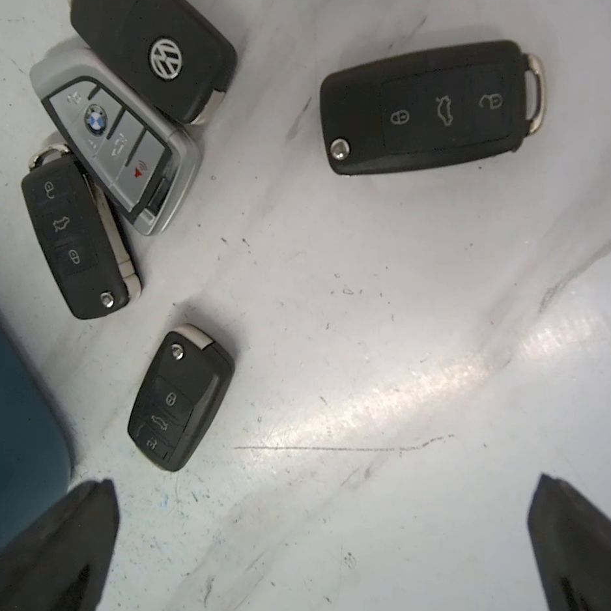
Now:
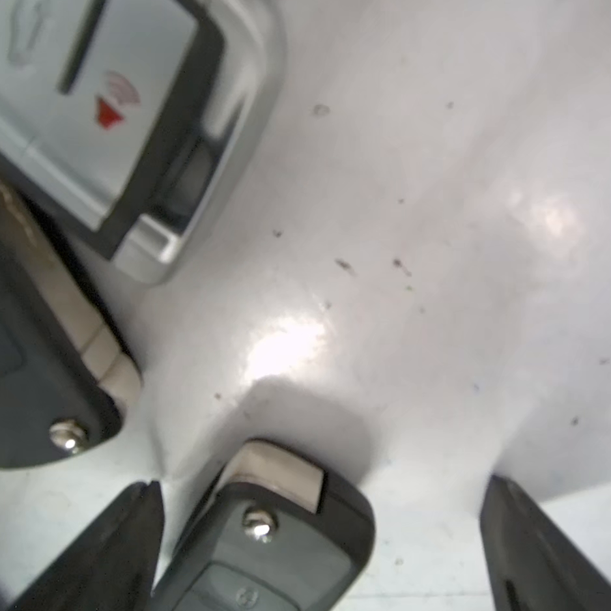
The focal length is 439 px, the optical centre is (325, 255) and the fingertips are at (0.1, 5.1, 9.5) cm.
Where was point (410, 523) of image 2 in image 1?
[262, 390]
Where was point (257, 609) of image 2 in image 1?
[175, 407]
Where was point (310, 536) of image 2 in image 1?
[198, 360]
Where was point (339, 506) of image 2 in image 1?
[214, 352]
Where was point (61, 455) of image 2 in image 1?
[103, 311]
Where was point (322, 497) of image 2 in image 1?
[207, 346]
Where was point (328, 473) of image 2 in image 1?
[216, 343]
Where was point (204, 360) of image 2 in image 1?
[168, 284]
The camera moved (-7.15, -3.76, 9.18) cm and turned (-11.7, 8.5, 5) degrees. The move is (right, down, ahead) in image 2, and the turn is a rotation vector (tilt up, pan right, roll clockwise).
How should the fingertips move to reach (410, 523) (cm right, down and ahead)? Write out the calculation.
In image 1: (262, 390)
Lens distortion: small
Without the rotation = (262, 390) rotated by (11.7, -8.5, -5) degrees = (206, 307)
Shift in y = 307 - 523 = -216 px
Pixels from centre = 307 - 255 = 52 px
Depth = (focal length * move down - pixels from centre * move ahead) / shift = (439 * (-3.76) - 52 * 9.18) / (-216) = (-1650.64 - 477.36) / (-216) = -2128 / (-216) = 9.9 cm
Right of the camera ≈ 1.9 cm
Down from the camera ≈ 5.6 cm
Offset = (right, down, depth) - fingertips = (1.9, 5.6, 9.9) - (0.1, 5.1, 9.5) = (1.8, 0.5, 0.4) cm
Would the fingertips close on that exact spot? yes
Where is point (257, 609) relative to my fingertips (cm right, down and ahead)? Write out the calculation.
In image 1: (175, 407)
Lens distortion: small
Without the rotation = (175, 407) rotated by (11.7, -8.5, -5) degrees = (118, 333)
Shift in y = 333 - 609 = -276 px
Pixels from centre = 333 - 255 = 78 px
Depth = (focal length * move down - pixels from centre * move ahead) / shift = (439 * (-3.76) - 78 * 9.18) / (-276) = (-1650.64 - 716.04) / (-276) = -2366.68 / (-276) = 8.6 cm
Right of the camera ≈ -1.3 cm
Down from the camera ≈ 6.5 cm
Offset = (right, down, depth) - fingertips = (-1.3, 6.5, 8.6) - (0.1, 5.1, 9.5) = (-1.4, 1.4, -0.9) cm
Would the fingertips close on that exact spot? yes
